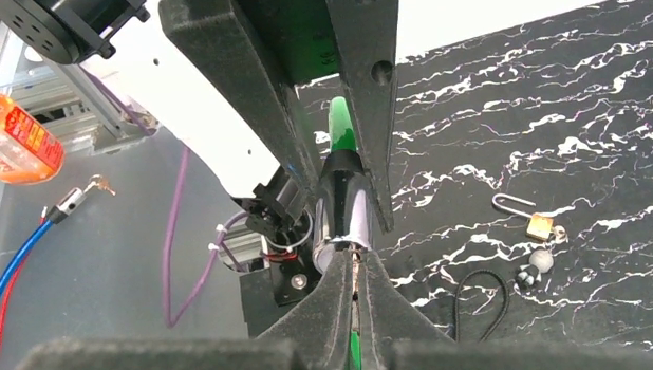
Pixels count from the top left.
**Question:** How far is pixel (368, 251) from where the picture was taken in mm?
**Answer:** Approx. 147 mm.

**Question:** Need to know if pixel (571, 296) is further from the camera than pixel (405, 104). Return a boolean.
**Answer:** False

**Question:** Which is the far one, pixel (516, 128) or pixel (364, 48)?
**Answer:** Pixel (516, 128).

